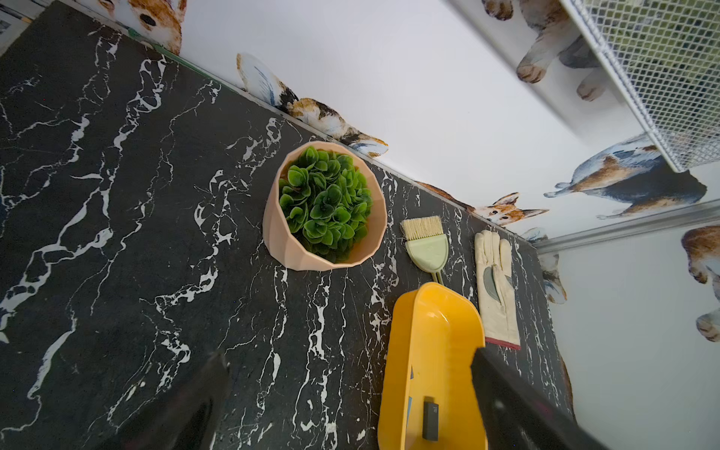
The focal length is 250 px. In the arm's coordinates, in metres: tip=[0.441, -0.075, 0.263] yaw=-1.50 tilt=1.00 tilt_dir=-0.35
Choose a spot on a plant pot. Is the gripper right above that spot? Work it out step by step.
Plant pot: at (286, 249)
Spot straight below the gripper: (233, 345)
Gap right in the picture: about 0.021 m
Gap up in the picture: about 0.087 m
Picture right, in the arm's axes = (cos(yaw), sin(yaw)) = (cos(-1.50), sin(-1.50)) = (0.071, -0.997)
Picture up, in the arm's axes = (-sin(yaw), cos(yaw)) = (0.997, 0.071)
Move = gap right * picture right + gap up * picture up = 0.021 * (0.071, -0.997) + 0.087 * (0.997, 0.071) = (0.088, -0.015) m
Target = tip + move = (0.441, -0.075) + (0.088, -0.015) = (0.529, -0.090) m
Distance to move = sqrt(0.088^2 + (-0.015)^2) = 0.089 m
Lined up (within 0.02 m)? 0.089 >= 0.02, so no
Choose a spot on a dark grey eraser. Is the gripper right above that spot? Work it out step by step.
Dark grey eraser: at (431, 416)
Spot straight below the gripper: (233, 345)
Gap right in the picture: about 0.290 m
Gap up in the picture: about -0.095 m
Picture right, in the arm's axes = (cos(yaw), sin(yaw)) = (cos(-1.50), sin(-1.50)) = (0.071, -0.997)
Picture up, in the arm's axes = (-sin(yaw), cos(yaw)) = (0.997, 0.071)
Move = gap right * picture right + gap up * picture up = 0.290 * (0.071, -0.997) + (-0.095) * (0.997, 0.071) = (-0.074, -0.296) m
Target = tip + move = (0.441, -0.075) + (-0.074, -0.296) = (0.367, -0.371) m
Distance to move = sqrt((-0.074)^2 + (-0.296)^2) = 0.305 m
Lined up (within 0.02 m)? 0.305 >= 0.02, so no
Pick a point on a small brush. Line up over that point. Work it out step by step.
Small brush: at (426, 244)
Spot straight below the gripper: (233, 345)
Gap right in the picture: about 0.321 m
Gap up in the picture: about 0.165 m
Picture right, in the arm's axes = (cos(yaw), sin(yaw)) = (cos(-1.50), sin(-1.50)) = (0.071, -0.997)
Picture up, in the arm's axes = (-sin(yaw), cos(yaw)) = (0.997, 0.071)
Move = gap right * picture right + gap up * picture up = 0.321 * (0.071, -0.997) + 0.165 * (0.997, 0.071) = (0.187, -0.308) m
Target = tip + move = (0.441, -0.075) + (0.187, -0.308) = (0.628, -0.383) m
Distance to move = sqrt(0.187^2 + (-0.308)^2) = 0.360 m
Lined up before the move (within 0.02 m)? 0.360 >= 0.02, so no
